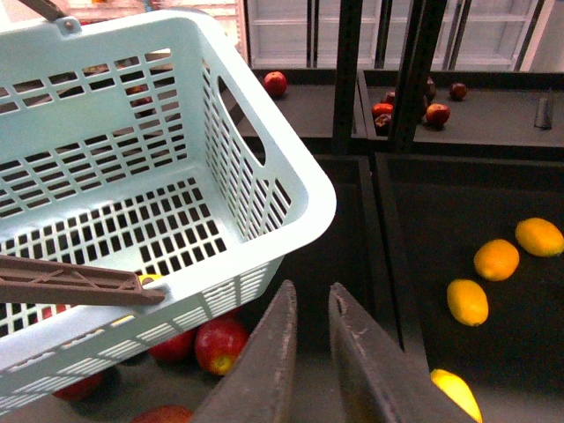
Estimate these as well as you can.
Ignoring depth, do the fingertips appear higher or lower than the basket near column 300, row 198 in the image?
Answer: The fingertips are lower in the image.
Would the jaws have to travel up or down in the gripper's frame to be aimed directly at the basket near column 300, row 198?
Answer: To aim directly at the basket near column 300, row 198, the end effector must shift, in its own frame, down.
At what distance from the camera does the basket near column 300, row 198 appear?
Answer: The z-distance from the camera to the basket near column 300, row 198 is 23.8 centimeters.
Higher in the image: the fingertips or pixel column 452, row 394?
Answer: The fingertips are higher in the image.
